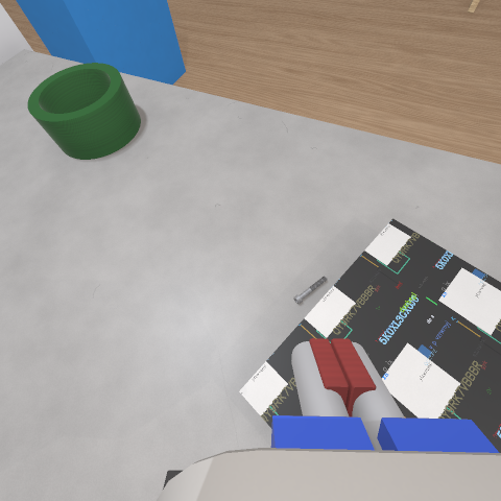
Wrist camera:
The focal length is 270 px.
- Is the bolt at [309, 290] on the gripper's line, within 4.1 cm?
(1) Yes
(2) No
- 1
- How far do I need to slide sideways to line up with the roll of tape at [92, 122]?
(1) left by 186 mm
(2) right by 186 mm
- 1
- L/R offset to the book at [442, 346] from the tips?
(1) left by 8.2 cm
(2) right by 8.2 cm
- 2
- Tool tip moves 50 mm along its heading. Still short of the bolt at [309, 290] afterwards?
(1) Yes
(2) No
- 1
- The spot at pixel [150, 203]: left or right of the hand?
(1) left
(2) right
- 1
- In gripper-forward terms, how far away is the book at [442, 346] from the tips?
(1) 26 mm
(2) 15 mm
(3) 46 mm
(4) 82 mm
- 3
